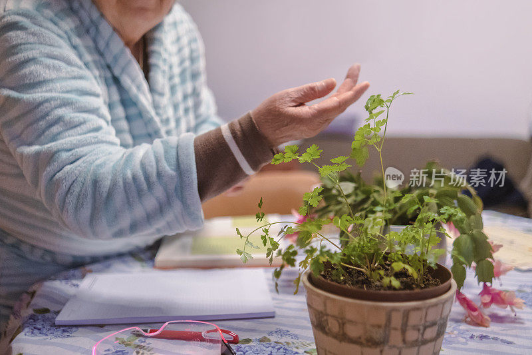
Give me the range from the camera to the textured pot rim. Measure in m. Digits only. 0.614
Would the potted plant near x=374, y=256 make it through a 0.47 metres-wide passage? Reply YES or NO. YES
Bigger object, the pink eyeglass frame or the notebook near x=169, y=296? answer pls notebook
